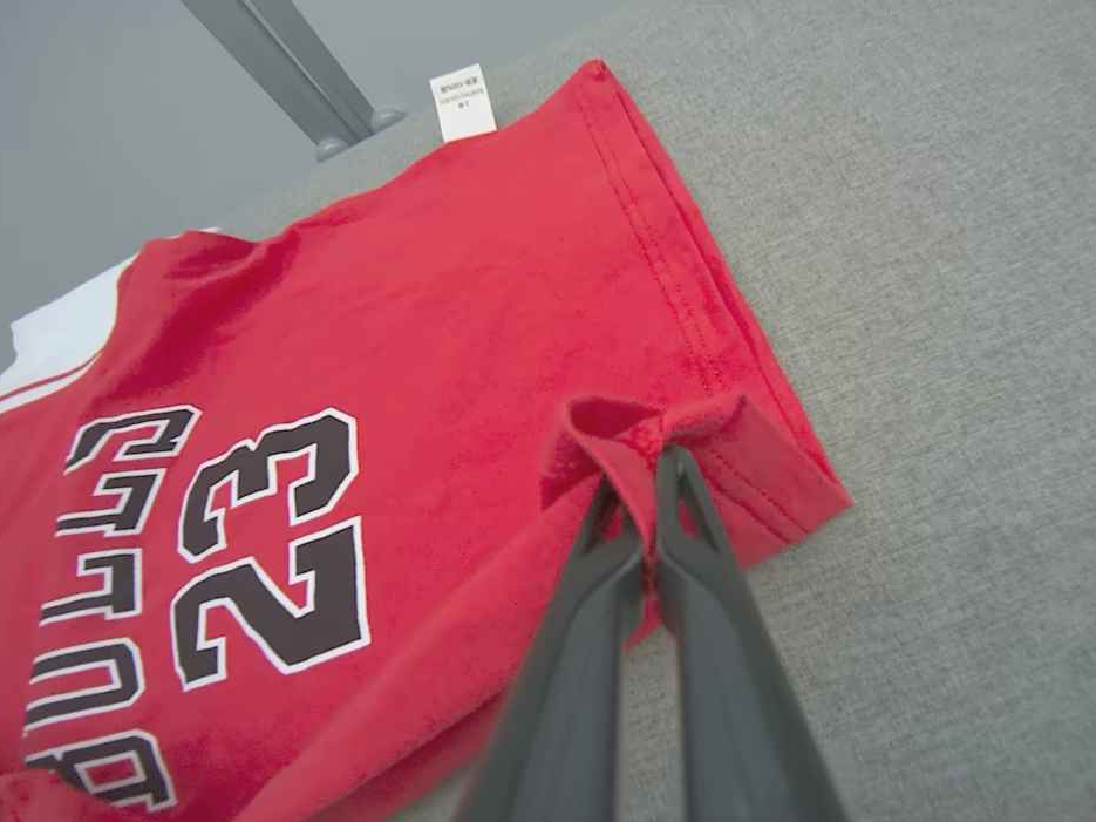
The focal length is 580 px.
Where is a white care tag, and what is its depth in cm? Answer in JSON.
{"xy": [465, 113], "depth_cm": 26.8}
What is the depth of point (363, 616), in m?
0.180
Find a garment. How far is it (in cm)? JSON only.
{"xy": [240, 537], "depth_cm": 20.4}
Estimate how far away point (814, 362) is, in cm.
17.7
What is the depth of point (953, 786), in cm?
13.0
